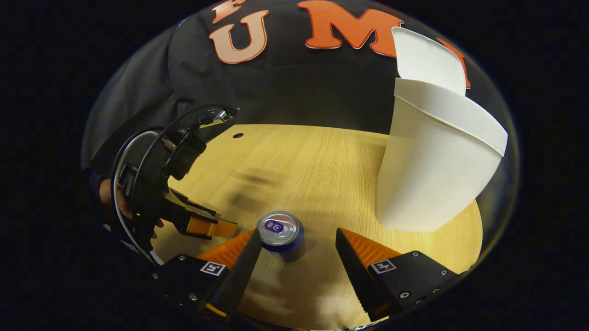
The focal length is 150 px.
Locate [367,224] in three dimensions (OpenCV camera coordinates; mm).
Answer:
(153, 130, 264)

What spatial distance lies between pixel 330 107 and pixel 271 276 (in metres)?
0.610

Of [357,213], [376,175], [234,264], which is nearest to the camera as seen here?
[234,264]

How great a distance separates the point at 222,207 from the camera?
345mm

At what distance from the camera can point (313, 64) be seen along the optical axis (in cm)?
36.6

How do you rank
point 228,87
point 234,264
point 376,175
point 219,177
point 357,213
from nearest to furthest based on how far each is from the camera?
point 234,264
point 357,213
point 376,175
point 219,177
point 228,87

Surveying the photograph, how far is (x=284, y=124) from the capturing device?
0.650m

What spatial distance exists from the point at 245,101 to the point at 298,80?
28.1 cm

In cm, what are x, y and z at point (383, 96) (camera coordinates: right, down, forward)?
(30.6, -28.9, 38.7)

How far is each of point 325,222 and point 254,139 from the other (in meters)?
0.470

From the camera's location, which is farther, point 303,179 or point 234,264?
point 303,179

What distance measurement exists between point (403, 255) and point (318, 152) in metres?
0.433

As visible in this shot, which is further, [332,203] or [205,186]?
[205,186]

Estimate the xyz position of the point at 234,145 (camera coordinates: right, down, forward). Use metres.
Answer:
(-0.262, -0.120, 0.586)

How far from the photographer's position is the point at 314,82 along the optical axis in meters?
0.430

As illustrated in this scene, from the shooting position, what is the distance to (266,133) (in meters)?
0.622

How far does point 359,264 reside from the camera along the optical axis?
8.1 centimetres

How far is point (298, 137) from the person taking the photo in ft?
1.849

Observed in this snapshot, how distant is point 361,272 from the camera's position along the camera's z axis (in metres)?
0.072

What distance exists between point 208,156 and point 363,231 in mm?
633

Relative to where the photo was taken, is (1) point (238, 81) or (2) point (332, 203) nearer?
(2) point (332, 203)

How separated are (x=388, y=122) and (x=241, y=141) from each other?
2.025 ft

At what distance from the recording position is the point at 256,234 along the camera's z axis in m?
0.145
